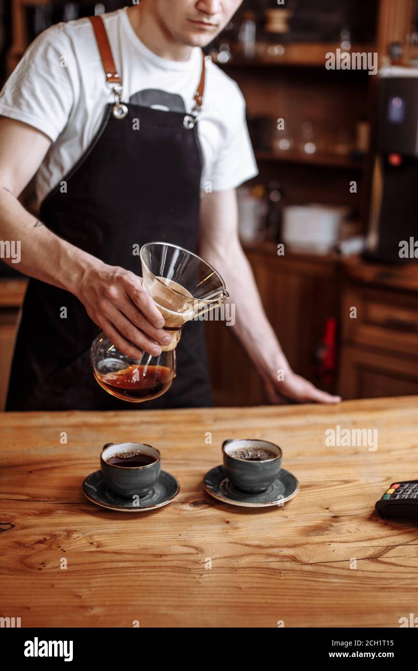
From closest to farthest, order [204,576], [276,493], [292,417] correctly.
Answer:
[204,576] → [276,493] → [292,417]

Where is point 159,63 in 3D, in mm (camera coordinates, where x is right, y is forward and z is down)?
(-122, 1760, -663)

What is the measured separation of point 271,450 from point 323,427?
1.06ft

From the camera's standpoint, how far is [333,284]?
3.47 m

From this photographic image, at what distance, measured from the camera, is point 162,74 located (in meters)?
1.78

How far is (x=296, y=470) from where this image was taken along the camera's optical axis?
1412 mm

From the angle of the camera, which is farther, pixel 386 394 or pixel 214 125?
pixel 386 394

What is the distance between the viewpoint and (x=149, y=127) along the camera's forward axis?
5.90ft

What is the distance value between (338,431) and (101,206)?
79 centimetres

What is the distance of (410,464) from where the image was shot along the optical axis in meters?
1.46

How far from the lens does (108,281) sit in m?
1.23

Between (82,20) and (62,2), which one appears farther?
(62,2)

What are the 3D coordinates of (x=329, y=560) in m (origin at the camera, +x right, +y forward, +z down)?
(0.19, 1.12, 0.35)

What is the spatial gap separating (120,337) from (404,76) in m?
2.30

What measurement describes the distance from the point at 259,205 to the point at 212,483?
8.91 ft

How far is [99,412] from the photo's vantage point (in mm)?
1664

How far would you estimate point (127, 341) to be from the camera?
1198mm

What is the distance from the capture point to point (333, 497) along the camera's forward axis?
1321 mm

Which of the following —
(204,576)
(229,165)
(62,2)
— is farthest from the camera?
(62,2)

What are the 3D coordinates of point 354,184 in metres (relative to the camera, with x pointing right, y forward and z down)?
(0.76, 3.77, -0.79)

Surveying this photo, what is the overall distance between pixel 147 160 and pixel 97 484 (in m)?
0.88

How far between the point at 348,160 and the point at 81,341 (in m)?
2.17

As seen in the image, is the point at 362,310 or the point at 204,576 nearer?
the point at 204,576
